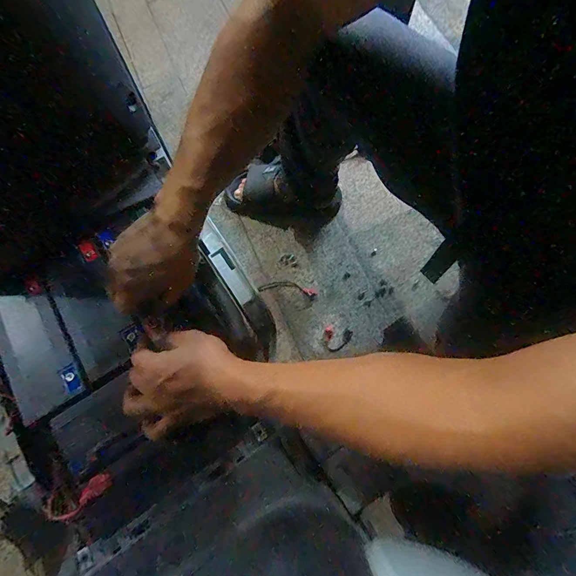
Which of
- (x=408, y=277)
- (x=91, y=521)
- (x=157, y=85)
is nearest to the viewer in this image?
(x=91, y=521)

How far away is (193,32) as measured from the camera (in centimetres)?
95.9

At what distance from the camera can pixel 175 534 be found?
1.040 ft

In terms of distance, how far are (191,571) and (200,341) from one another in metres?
0.20

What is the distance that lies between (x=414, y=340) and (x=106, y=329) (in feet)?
1.79

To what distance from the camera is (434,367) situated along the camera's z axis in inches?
9.96

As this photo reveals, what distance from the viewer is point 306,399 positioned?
11.03 inches

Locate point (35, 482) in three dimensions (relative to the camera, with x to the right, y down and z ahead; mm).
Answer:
(-288, 222, 393)

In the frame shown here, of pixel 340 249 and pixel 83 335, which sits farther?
pixel 340 249

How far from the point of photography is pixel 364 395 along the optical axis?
10.16 inches

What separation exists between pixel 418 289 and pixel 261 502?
0.54 meters

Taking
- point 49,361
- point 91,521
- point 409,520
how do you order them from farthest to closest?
point 49,361 > point 91,521 > point 409,520

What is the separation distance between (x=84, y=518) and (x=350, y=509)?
262mm

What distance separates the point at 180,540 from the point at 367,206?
0.69m

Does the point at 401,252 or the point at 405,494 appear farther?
the point at 401,252

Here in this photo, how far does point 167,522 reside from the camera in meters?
0.32

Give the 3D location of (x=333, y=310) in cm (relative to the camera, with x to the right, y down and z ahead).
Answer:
(9.7, 4.7, 73.0)

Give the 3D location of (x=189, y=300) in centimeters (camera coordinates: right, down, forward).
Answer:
(-12.7, 1.6, 44.3)

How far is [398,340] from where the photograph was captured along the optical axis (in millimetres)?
696

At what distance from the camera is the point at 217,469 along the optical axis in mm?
345

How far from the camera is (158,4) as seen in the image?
0.98 m

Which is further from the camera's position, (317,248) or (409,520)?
(317,248)

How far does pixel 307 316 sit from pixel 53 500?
1.622 feet
